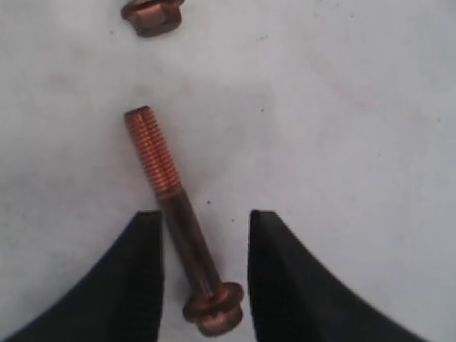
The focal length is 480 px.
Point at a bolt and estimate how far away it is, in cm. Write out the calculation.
Position in the image: (214, 305)
Edges: (163, 137), (222, 334)
Apparent size = √((222 − 163)² + (334 − 137)²) = 206 px
True size ≈ 5.9 cm
Depth = focal length × true size / apparent size = 480 × 5.9 / 206 = 13.7 cm
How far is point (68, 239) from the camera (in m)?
0.135
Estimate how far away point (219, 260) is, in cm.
15.6
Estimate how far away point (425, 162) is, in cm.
20.3
